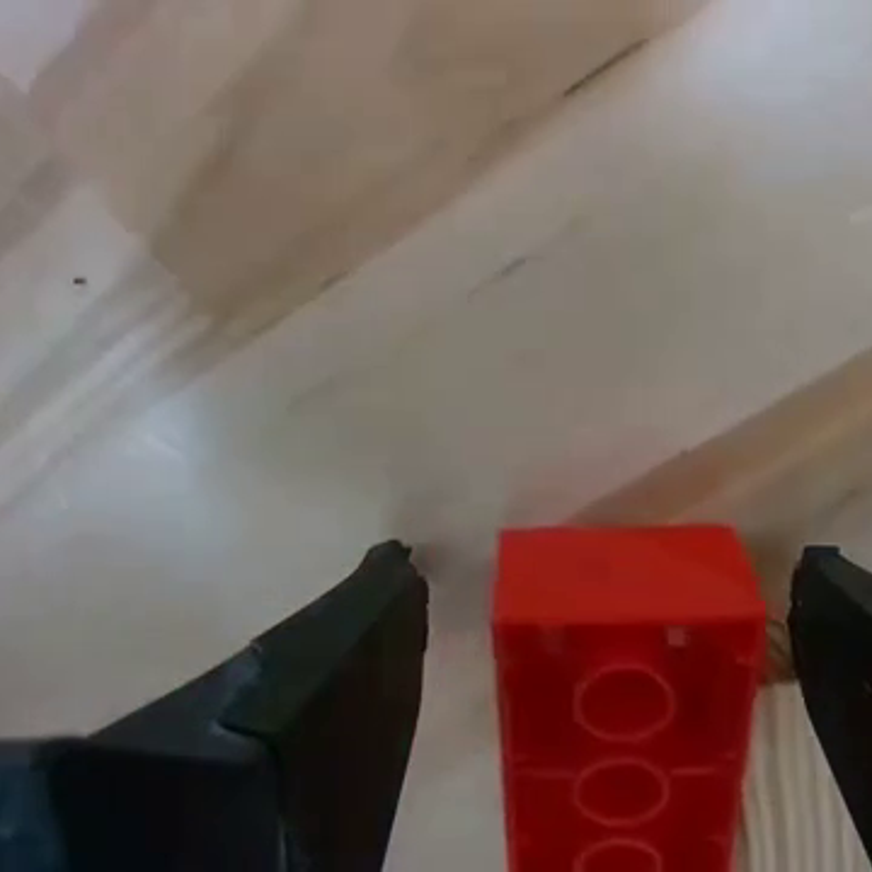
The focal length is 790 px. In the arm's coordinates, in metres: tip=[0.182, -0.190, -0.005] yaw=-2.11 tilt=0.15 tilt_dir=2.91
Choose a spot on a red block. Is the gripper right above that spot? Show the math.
Red block: pixel (623, 691)
Going straight down, the gripper lands at: (612, 580)
Error right in the image ≈ 0.000 m
Error up in the image ≈ -0.001 m
Image right, in the arm's axes = (cos(yaw), sin(yaw)) = (cos(-2.11), sin(-2.11)) = (-0.513, -0.858)
Image up, in the arm's axes = (-sin(yaw), cos(yaw)) = (0.858, -0.513)
Move = error right × image right + error up × image up = 0.000 × (-0.513, -0.858) + (-0.001) × (0.858, -0.513) = (-0.001, 0.001) m
New position = tip + move = (0.182, -0.190) + (-0.001, 0.001) = (0.181, -0.189) m
Distance to move = √((-0.001)² + 0.001²) = 0.001 m
Lined up (within 0.02 m)? 0.001 < 0.02, so yes
